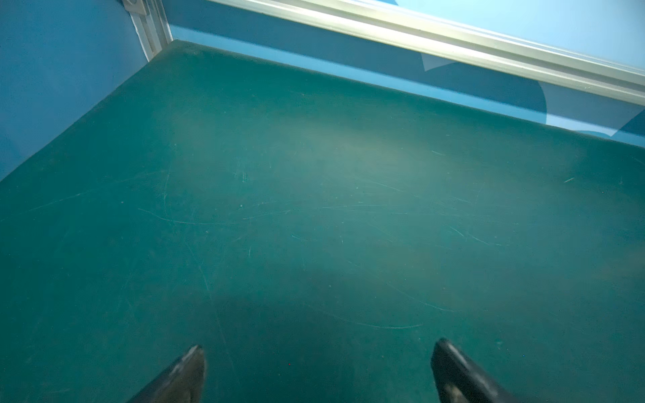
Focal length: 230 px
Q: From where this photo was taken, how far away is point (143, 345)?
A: About 12.4 cm.
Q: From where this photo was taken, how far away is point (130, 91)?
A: About 24.2 cm.
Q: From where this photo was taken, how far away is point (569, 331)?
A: About 17.3 cm.
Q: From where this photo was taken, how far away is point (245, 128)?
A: About 23.8 cm.
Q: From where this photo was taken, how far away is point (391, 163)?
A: About 24.7 cm.
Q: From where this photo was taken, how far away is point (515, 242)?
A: About 21.4 cm.
